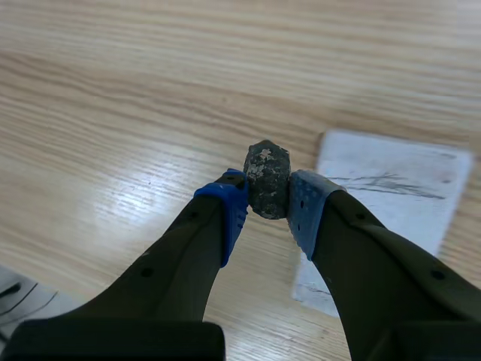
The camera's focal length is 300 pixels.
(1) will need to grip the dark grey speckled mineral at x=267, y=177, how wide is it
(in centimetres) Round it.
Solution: About 2 centimetres.
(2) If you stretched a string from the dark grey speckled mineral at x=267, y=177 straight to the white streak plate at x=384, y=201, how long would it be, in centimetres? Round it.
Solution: Approximately 5 centimetres.
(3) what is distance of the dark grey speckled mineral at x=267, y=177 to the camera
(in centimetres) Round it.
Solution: It's about 14 centimetres away.
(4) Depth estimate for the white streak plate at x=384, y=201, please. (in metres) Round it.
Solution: It's about 0.14 metres away.
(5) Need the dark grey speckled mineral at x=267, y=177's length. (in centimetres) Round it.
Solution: Somewhere around 4 centimetres.
